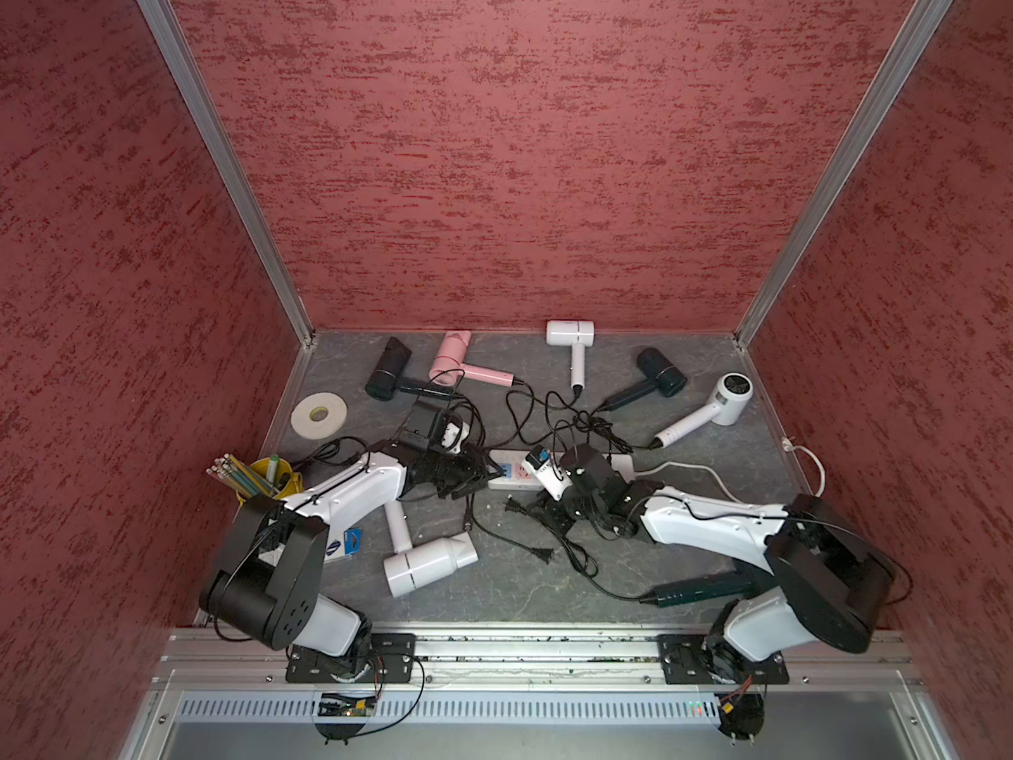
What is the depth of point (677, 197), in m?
0.96
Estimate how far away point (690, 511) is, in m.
0.57
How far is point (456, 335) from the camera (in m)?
1.17
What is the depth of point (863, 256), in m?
0.86
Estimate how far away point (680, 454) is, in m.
1.01
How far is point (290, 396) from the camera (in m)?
1.15
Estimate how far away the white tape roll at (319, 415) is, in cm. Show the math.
Physical size: about 12.2 cm
Edges: (292, 415), (346, 415)
Size in pixels = 346 - 292 = 54 px
Focal length: about 460 px
Distance = focal length * physical size / size in pixels = 460 * 12.2 / 54 = 103.9 cm
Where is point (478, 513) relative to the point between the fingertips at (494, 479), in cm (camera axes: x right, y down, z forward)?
-3.3, 7.7, 4.6
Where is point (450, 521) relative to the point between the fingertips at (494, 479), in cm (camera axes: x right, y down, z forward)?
-8.7, 8.9, 3.0
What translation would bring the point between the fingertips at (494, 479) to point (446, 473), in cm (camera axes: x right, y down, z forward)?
-7.7, -3.4, -10.6
